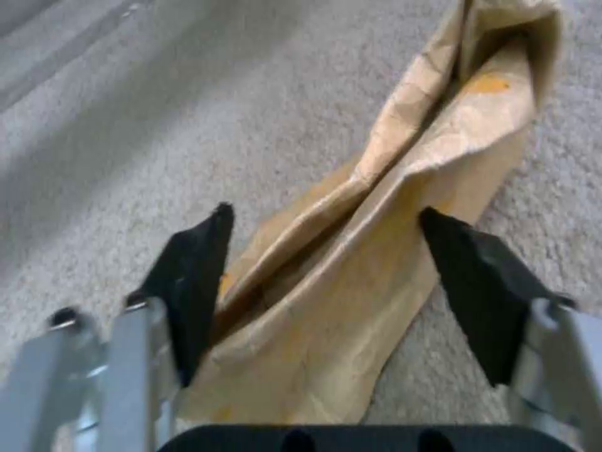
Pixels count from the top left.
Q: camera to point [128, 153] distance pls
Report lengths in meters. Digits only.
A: 0.236
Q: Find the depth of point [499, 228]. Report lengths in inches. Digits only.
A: 5.8
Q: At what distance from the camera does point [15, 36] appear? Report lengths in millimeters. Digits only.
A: 393
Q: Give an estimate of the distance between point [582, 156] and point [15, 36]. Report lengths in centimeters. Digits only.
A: 58.4
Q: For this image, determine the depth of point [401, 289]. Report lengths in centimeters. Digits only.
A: 12.5
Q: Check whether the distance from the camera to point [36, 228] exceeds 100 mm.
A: yes
